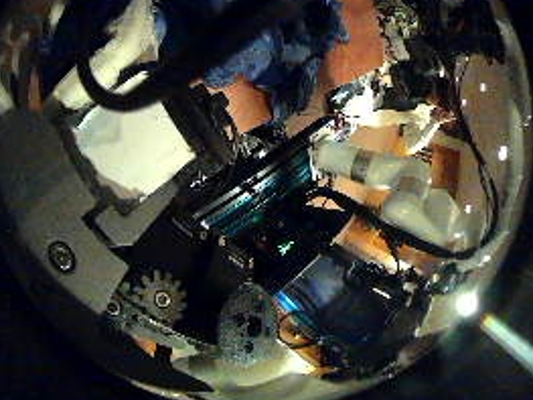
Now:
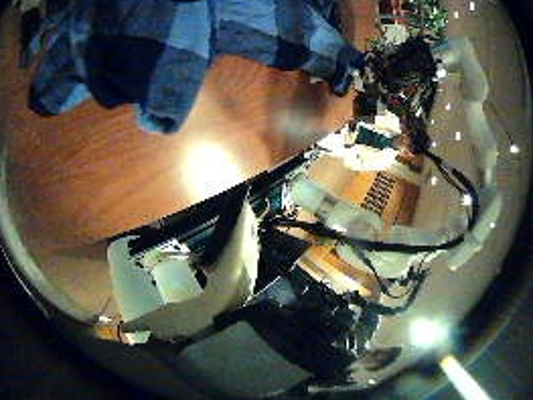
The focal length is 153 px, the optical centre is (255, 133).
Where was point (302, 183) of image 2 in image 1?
[331, 145]
